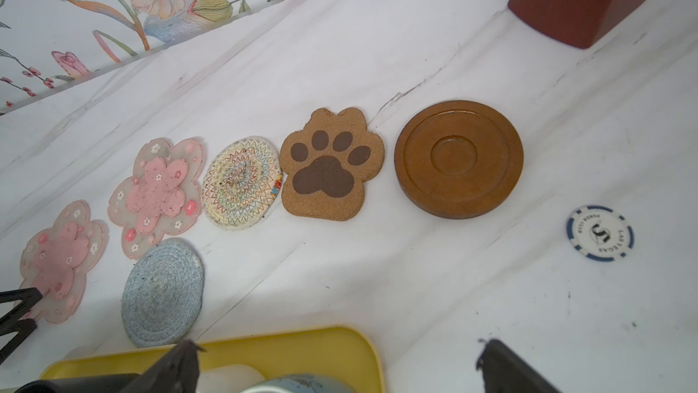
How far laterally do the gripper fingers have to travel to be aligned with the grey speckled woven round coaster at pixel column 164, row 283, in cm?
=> left: 18.4
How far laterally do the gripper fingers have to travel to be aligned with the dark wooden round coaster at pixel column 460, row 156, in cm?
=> right: 11.7
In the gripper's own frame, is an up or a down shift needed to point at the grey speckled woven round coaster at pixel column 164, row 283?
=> down
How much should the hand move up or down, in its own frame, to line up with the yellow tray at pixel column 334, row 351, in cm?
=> down: 13.4
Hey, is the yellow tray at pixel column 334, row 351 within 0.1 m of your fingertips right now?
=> No.
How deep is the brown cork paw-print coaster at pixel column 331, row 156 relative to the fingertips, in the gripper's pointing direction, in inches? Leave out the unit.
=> 9.0
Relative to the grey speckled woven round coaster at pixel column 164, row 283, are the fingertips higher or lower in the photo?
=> Lower.
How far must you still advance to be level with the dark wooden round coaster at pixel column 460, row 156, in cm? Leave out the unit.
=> 18.7
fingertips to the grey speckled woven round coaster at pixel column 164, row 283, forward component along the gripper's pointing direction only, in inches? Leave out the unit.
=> 7.1
